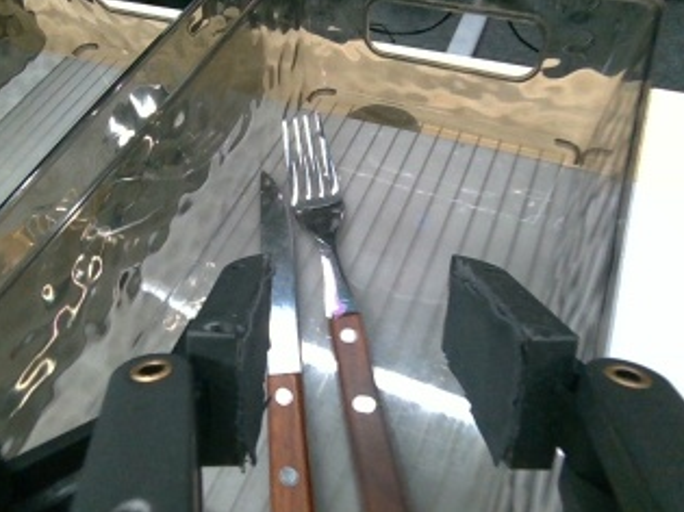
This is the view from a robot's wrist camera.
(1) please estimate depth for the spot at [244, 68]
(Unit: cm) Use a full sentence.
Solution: Relative to the camera, the spot at [244, 68] sits at a depth of 23.0cm.
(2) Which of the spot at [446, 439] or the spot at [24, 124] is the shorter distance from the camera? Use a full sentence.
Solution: Depth-wise, of the spot at [446, 439] and the spot at [24, 124], the nearer is the spot at [446, 439].
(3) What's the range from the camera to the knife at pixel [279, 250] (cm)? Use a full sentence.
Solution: Relative to the camera, the knife at pixel [279, 250] sits at a depth of 21.6cm.
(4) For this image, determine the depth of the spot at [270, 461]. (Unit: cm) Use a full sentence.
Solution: In camera coordinates, the spot at [270, 461] has a depth of 16.7cm.
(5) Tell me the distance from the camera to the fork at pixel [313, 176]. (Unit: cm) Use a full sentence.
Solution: Measured from the camera, the fork at pixel [313, 176] is 24.2cm away.
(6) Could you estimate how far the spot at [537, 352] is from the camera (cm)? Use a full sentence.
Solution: The depth of the spot at [537, 352] is 7.1cm.
